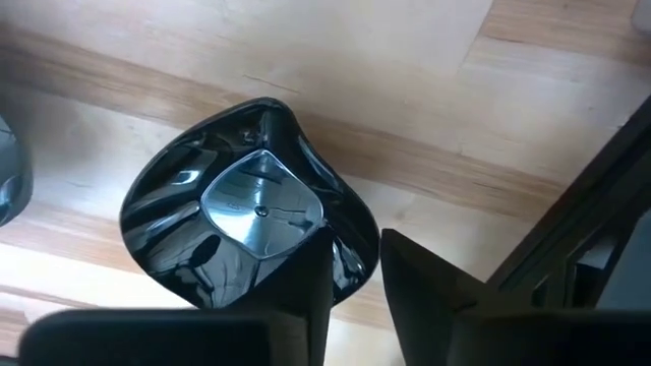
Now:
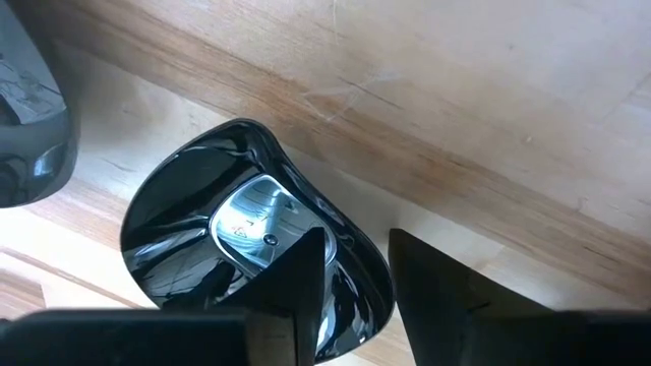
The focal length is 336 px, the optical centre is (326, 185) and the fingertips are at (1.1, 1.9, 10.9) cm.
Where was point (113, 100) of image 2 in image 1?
[58, 126]
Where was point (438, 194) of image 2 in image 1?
[352, 159]
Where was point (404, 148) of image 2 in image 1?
[313, 126]
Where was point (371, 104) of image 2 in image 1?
[277, 93]
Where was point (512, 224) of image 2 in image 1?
[415, 174]
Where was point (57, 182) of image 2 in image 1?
[15, 210]
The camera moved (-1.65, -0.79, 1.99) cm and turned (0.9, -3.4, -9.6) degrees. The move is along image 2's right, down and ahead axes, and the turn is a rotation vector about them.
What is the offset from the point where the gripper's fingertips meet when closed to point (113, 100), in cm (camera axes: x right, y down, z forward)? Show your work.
Same point in image 1: (58, 126)
Lens distortion: small
Without the rotation = (58, 126) rotated by (-0.9, 3.4, 9.6) degrees = (102, 94)
Parallax in x = 102 - 113 = -11 px
Pixels from centre = 102 - 326 = -224 px
Depth = (focal length × move right - pixels from centre × move ahead) / parallax = (336 × (-1.65) - (-224) × 1.99) / (-11) = (-554.4 - (-445.76)) / (-11) = -108.64 / (-11) = 9.9 cm
Right of the camera = (x - centre x) × depth / focal length = (113 - 326) × 9.9 / 336 = -6.3 cm
Down from the camera = (y - centre y) × depth / focal length = (100 - 185) × 9.9 / 336 = -2.5 cm
Offset = (right, down, depth) - fingertips = (-6.3, -2.5, 9.9) - (1.1, 1.9, 10.9) = (-7.4, -4.4, -1.0) cm
If I closed now, would that point be between the fingertips? no
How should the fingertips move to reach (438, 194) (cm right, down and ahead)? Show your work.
Same point in image 1: (352, 159)
Lens distortion: small
Without the rotation = (352, 159) rotated by (-0.9, 3.4, 9.6) degrees = (376, 171)
Parallax in x = 376 - 438 = -62 px
Pixels from centre = 376 - 326 = 50 px
Depth = (focal length × move right - pixels from centre × move ahead) / parallax = (336 × (-1.65) - 50 × 1.99) / (-62) = (-554.4 - 99.5) / (-62) = -653.9 / (-62) = 10.5 cm
Right of the camera = (x - centre x) × depth / focal length = (438 - 326) × 10.5 / 336 = 3.5 cm
Down from the camera = (y - centre y) × depth / focal length = (194 - 185) × 10.5 / 336 = 0.3 cm
Offset = (right, down, depth) - fingertips = (3.5, 0.3, 10.5) - (1.1, 1.9, 10.9) = (2.4, -1.6, -0.4) cm
If I closed now, would that point be between the fingertips? maybe
